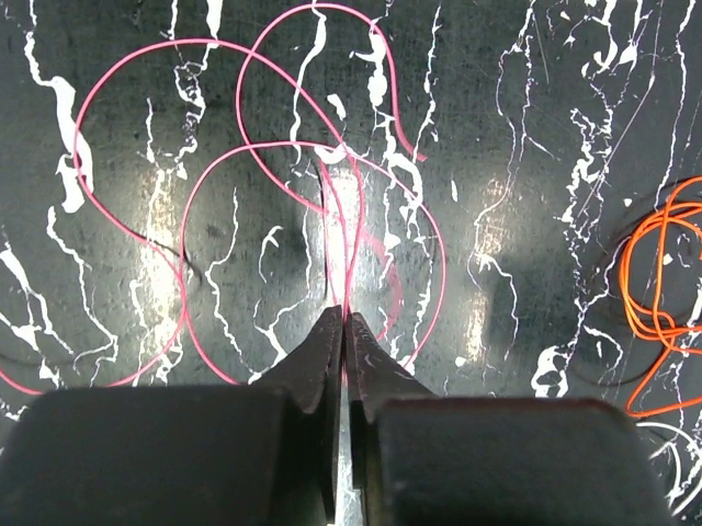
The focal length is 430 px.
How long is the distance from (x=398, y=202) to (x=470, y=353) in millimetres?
97

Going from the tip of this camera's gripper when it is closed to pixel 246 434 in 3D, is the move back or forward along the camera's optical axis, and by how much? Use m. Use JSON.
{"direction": "back", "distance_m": 0.108}

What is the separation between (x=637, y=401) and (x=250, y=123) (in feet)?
0.585

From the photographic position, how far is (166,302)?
19.8 centimetres

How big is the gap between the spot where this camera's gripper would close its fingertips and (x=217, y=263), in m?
0.080

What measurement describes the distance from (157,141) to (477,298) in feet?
0.565

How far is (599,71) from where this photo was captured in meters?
0.207

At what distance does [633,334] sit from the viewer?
0.257 m

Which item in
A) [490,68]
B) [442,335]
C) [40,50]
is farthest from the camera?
[442,335]

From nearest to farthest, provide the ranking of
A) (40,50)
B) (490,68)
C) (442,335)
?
1. (40,50)
2. (490,68)
3. (442,335)

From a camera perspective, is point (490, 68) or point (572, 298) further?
point (572, 298)

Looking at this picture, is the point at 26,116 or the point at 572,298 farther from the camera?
the point at 572,298

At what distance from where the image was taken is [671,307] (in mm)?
258

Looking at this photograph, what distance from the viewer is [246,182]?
189 millimetres

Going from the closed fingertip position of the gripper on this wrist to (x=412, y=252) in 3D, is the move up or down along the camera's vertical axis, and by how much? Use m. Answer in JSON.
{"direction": "up", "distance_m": 0.027}

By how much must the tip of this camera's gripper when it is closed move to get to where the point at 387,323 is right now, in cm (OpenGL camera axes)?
(2.0, -1.0, -7.4)

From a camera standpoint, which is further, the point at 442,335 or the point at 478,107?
the point at 442,335

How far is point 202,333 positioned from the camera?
205 millimetres

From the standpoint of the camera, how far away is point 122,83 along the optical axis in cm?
16.9

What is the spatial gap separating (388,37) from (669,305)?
0.228 metres

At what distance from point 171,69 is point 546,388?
0.259 m

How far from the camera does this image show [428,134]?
0.199 meters

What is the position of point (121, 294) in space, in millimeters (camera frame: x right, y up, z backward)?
(-105, -12, -192)

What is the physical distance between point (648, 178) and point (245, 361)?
235mm

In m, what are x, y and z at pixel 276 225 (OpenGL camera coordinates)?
(-0.035, 0.019, -0.197)

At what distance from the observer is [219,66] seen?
17.4cm

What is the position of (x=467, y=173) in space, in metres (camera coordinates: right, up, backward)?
(0.056, 0.046, -0.208)
